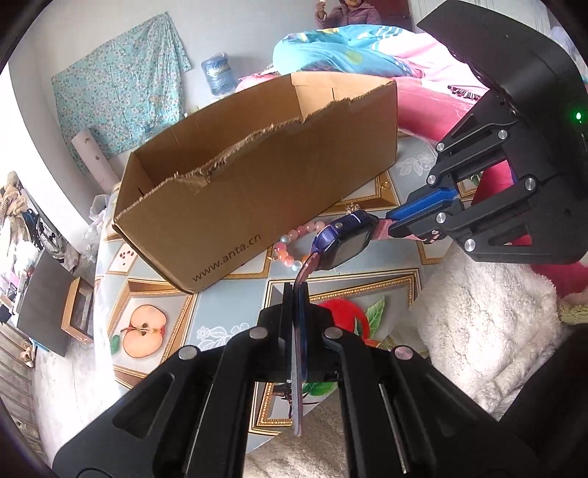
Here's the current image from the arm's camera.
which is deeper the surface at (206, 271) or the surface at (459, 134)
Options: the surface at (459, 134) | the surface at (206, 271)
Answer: the surface at (206, 271)
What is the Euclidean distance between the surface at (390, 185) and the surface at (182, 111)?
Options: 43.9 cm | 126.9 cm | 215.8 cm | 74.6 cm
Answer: 215.8 cm
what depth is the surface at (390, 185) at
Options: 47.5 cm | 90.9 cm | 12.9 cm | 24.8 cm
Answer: 24.8 cm
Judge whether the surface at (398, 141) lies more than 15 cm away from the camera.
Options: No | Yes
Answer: Yes
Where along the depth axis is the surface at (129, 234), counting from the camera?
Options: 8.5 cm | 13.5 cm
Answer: 13.5 cm
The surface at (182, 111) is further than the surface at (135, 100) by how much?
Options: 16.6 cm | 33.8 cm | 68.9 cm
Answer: 33.8 cm
